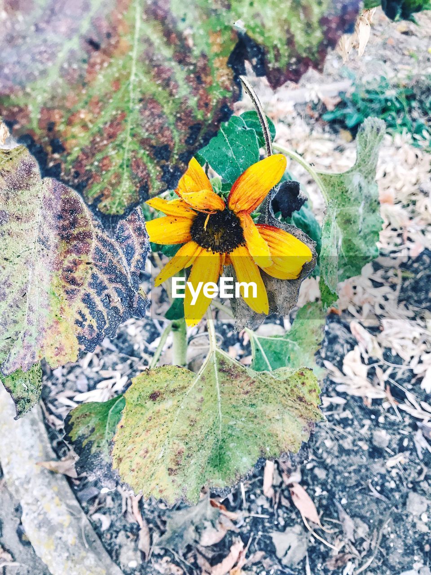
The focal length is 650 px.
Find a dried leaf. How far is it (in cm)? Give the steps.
Pixel: (352, 214)
Endpoints: (329, 304), (372, 118)
Apparent span = sqrt((372 - 329)^2 + (304 - 118)^2) = 191 px
Physical span ≈ 12.9 cm
Distance = focal length * physical span / apparent span = 650 * 12.9 / 191 = 43.9 cm
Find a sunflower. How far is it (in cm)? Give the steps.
Pixel: (226, 234)
Endpoints: (147, 202), (309, 261)
Apparent span = sqrt((309 - 147)^2 + (261 - 202)^2) = 172 px
Physical span ≈ 9.5 cm
Distance = focal length * physical span / apparent span = 650 * 9.5 / 172 = 35.9 cm
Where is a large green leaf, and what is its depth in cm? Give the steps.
Pixel: (208, 425)
Endpoints: (112, 455), (319, 391)
Apparent span = sqrt((319 - 112)^2 + (455 - 391)^2) = 217 px
Physical span ≈ 13.9 cm
Distance = focal length * physical span / apparent span = 650 * 13.9 / 217 = 41.6 cm
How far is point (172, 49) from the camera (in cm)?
24.1
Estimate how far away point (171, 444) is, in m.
0.41
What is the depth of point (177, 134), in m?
0.25
